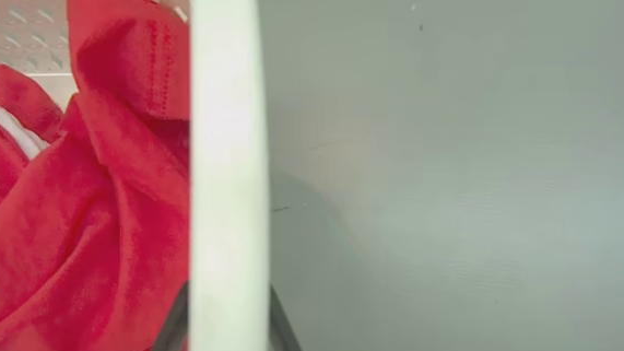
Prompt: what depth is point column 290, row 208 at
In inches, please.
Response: Close to 9 in.

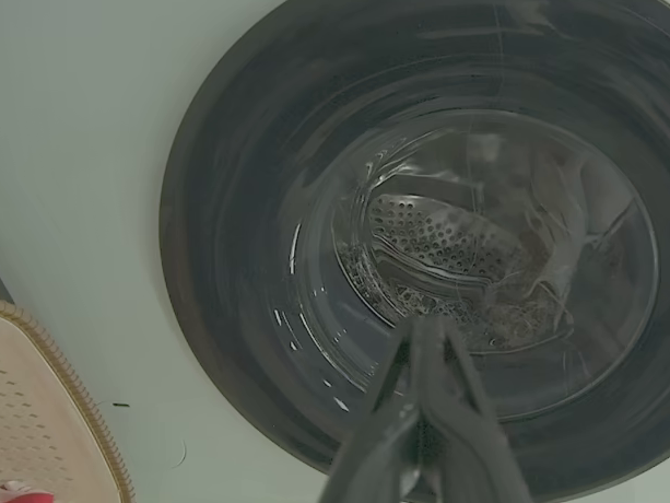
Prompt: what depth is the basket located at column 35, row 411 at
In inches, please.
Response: Close to 19 in.

